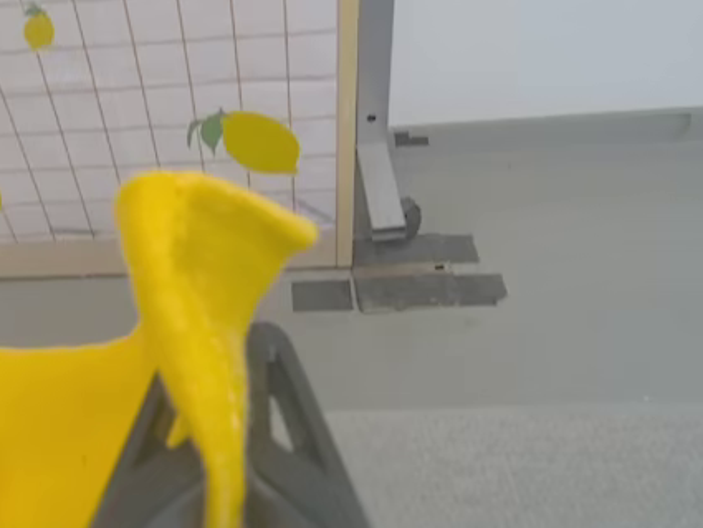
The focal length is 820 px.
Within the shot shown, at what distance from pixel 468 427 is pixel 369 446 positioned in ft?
0.182

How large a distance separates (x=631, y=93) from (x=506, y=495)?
30.16 inches

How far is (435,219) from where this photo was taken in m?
1.052

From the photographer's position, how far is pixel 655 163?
1118 mm

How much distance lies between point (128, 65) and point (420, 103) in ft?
1.342

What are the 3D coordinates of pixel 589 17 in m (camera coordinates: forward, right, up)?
(0.986, 0.265, 0.278)

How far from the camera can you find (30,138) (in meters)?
0.827

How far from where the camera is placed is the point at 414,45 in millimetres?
990

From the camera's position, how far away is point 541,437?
1.509ft

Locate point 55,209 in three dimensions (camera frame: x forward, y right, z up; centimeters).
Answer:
(90.1, -33.6, 6.3)

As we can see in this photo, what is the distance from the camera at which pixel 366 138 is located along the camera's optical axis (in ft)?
3.255

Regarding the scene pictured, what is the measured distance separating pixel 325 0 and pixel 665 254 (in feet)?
1.700

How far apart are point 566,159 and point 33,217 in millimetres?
678

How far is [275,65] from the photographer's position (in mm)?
791

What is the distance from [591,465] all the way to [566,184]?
2.279 feet

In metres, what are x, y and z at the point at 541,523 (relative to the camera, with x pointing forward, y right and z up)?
(0.417, 0.090, -0.126)

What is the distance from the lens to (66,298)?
97.0cm

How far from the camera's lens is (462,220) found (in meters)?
1.053
